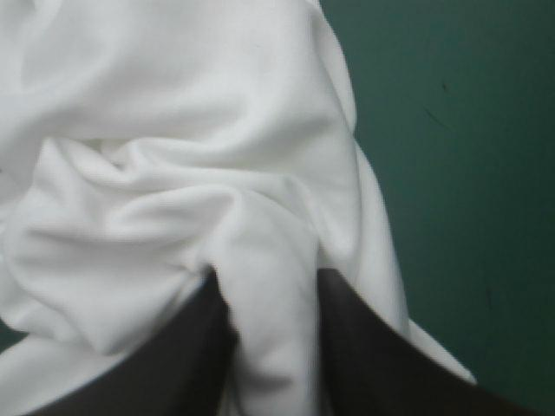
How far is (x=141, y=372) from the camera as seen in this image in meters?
0.07

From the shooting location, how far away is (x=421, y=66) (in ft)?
0.54

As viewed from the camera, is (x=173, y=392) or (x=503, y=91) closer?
(x=173, y=392)

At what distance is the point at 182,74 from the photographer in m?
0.12

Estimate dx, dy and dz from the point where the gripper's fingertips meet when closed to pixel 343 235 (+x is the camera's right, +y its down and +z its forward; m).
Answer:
(0.019, -0.017, 0.006)

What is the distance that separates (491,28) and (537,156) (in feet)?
0.17

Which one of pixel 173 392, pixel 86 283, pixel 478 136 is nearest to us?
pixel 173 392

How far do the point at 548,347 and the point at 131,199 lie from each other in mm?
144

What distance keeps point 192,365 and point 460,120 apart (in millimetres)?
134

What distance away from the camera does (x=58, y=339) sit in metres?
0.12

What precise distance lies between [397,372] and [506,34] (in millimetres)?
151

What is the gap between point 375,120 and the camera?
0.529 ft

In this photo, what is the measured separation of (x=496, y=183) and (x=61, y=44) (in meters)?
0.15

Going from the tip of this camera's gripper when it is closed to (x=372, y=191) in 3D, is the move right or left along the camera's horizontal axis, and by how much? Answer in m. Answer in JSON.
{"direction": "right", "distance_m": 0.029}

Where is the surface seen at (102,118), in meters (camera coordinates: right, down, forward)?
(-0.048, -0.019, 0.121)

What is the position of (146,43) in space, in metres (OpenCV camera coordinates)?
(-0.036, -0.040, 0.121)

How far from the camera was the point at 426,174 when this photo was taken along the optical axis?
0.16 meters

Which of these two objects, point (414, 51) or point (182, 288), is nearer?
point (182, 288)

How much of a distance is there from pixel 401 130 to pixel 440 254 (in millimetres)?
47

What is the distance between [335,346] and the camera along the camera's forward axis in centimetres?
9.3

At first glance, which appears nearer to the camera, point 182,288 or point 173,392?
point 173,392

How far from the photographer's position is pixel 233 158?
4.78 inches

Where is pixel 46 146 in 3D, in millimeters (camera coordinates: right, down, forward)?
(-64, -11, 121)

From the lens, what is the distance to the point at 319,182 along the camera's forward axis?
0.13 meters

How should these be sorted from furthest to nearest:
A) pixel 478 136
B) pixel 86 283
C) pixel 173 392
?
pixel 478 136, pixel 86 283, pixel 173 392

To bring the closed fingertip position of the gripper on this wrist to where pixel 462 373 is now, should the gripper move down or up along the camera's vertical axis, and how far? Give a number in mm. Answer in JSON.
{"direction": "down", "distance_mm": 29}

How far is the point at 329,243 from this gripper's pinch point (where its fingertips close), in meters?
0.02
